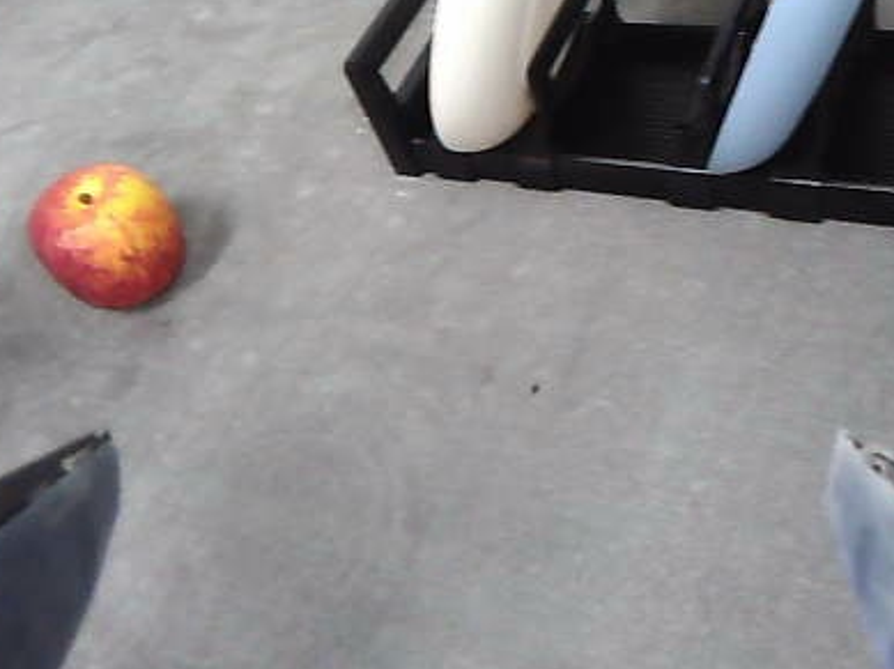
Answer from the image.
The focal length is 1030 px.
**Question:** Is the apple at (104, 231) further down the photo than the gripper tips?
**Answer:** No.

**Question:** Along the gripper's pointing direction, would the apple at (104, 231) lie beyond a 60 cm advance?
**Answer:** No.

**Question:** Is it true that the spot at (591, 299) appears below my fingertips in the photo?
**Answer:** No.

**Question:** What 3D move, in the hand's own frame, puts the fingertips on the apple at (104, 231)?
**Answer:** Left by 197 mm, down by 103 mm, forward by 378 mm.

